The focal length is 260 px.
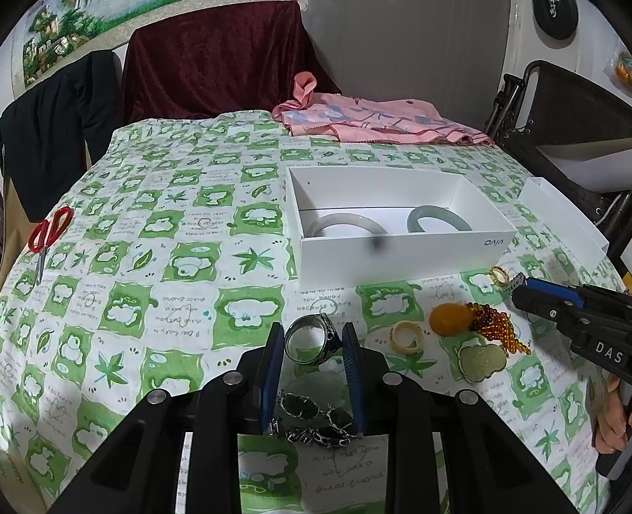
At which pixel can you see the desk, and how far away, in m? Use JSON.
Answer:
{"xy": [146, 274], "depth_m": 0.166}

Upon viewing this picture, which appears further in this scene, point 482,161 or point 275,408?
point 482,161

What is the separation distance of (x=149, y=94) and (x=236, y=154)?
15.23 inches

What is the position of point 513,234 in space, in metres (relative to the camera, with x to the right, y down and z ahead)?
(0.170, -0.021, 0.171)

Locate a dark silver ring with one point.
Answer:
[310,343]

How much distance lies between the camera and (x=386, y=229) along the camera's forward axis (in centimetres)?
22.4

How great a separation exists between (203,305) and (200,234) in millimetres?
77

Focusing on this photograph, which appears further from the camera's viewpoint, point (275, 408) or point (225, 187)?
point (225, 187)

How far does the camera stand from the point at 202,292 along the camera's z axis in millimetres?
161

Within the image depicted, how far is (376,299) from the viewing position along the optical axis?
0.168 meters

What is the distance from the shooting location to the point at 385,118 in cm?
45.2

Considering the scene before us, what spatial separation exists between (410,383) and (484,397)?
0.099m

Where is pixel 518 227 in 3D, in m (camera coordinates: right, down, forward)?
(0.262, -0.041, 0.253)

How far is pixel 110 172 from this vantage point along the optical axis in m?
0.309

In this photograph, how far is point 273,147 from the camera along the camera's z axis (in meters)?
0.345

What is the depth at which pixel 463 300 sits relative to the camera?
0.170 meters

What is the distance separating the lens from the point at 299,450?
0.098m

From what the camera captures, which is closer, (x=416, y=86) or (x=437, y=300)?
(x=437, y=300)

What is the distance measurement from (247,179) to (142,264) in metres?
0.151
